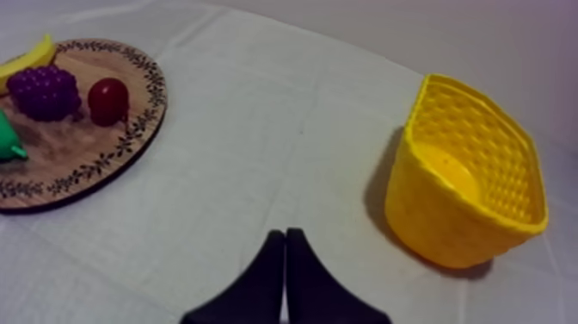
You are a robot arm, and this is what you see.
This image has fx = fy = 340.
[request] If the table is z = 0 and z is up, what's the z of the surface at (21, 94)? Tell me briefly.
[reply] It's 30 millimeters up.
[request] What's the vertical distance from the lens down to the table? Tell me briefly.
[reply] It's 257 millimeters up.
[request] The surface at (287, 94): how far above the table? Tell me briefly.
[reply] It's 0 millimeters up.
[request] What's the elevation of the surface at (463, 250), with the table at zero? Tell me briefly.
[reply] Its height is 47 millimeters.
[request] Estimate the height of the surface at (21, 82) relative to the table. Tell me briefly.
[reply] It's 38 millimeters up.
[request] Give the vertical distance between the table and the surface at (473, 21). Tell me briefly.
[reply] Its height is 147 millimeters.
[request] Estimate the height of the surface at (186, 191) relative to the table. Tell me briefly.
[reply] Its height is 0 millimeters.
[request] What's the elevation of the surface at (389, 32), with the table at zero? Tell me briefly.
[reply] It's 54 millimeters up.
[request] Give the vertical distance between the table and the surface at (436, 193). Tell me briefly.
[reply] Its height is 89 millimeters.
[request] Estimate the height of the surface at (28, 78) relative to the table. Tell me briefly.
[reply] It's 41 millimeters up.
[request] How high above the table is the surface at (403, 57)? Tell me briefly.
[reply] It's 19 millimeters up.
